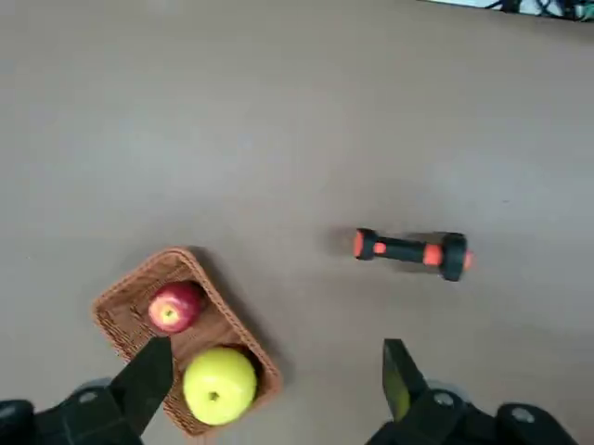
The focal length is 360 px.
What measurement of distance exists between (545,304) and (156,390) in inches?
26.85

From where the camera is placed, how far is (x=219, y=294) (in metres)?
0.620

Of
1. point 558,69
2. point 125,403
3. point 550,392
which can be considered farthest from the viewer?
point 550,392

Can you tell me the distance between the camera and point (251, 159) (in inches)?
23.50

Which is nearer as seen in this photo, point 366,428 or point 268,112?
point 268,112

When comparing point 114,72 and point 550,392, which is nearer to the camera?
point 114,72

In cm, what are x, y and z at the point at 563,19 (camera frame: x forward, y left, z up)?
(56.9, -42.1, 33.1)

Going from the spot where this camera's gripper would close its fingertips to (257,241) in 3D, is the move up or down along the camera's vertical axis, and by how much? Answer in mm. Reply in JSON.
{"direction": "up", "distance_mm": 27}

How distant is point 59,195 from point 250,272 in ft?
1.144

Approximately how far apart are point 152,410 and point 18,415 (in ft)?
0.140

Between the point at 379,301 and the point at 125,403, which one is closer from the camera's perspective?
the point at 125,403

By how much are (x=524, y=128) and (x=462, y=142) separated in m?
0.104

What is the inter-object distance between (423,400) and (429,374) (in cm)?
60.4

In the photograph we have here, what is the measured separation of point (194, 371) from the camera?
1.804 feet

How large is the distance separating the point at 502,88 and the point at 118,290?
27.54 inches

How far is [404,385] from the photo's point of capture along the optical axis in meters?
0.107

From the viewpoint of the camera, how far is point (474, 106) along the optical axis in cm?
58.3

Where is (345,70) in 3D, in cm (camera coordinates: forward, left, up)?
(58.1, -7.6, 25.5)

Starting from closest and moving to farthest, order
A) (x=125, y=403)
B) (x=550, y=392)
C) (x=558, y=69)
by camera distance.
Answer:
(x=125, y=403) < (x=558, y=69) < (x=550, y=392)

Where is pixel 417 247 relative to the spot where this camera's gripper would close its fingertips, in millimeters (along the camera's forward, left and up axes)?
(393, -189, 20)

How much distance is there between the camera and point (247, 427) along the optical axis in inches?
25.32

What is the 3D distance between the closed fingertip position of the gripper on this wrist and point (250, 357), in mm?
498

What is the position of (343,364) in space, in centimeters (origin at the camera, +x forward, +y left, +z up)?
(62.9, -7.9, -24.0)

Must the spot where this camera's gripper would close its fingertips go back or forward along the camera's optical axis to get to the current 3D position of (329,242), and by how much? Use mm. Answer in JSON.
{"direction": "forward", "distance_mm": 453}

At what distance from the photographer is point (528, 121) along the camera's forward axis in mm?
584

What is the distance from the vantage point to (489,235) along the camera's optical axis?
1.978ft

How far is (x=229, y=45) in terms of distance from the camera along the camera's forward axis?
58.0cm
